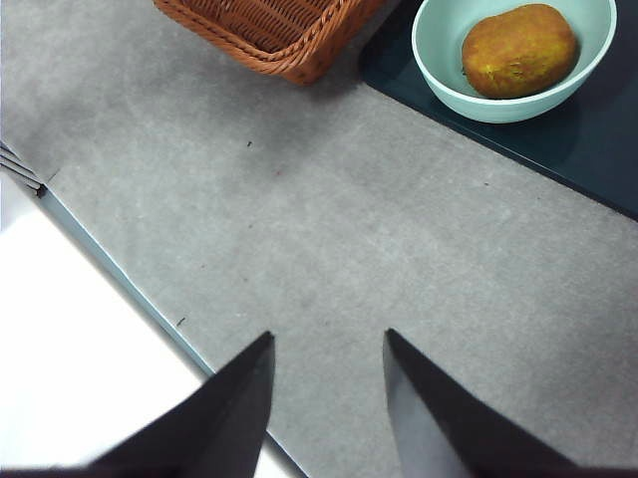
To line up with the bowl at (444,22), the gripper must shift right.
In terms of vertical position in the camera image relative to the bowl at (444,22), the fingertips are further down.
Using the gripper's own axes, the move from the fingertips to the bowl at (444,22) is 84 mm right, 99 mm up and 255 mm forward.
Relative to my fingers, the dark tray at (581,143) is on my right.
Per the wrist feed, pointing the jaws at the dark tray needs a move up.
